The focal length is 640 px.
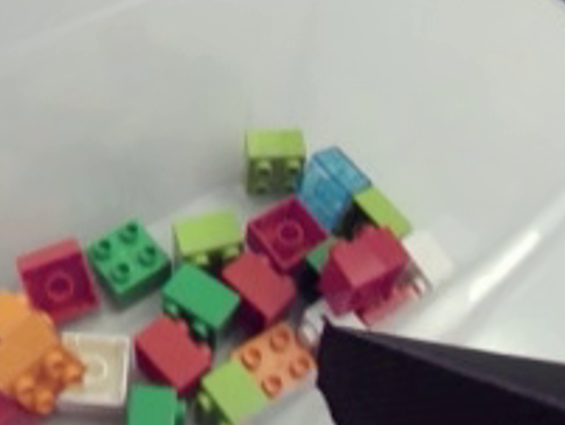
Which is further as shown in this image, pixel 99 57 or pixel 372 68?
pixel 372 68

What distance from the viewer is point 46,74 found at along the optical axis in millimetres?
240

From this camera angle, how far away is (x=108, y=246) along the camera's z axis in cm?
30.5

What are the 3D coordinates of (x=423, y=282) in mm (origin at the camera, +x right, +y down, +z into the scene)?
(69, 34, 305)

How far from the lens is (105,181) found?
0.30 meters

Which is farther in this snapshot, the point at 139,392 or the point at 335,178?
the point at 335,178

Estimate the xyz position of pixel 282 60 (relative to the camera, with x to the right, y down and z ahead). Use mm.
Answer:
(2, -78, 326)

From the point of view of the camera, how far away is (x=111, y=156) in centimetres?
29.3

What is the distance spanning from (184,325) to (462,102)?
159 mm

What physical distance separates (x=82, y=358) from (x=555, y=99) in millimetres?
227

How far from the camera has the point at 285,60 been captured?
328mm

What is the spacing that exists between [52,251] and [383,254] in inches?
6.05

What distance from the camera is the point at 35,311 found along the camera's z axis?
27.9 cm

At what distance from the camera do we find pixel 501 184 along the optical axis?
275 mm

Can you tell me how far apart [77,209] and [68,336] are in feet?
0.21

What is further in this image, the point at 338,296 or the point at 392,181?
the point at 392,181

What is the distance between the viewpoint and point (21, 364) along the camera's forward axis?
245 mm
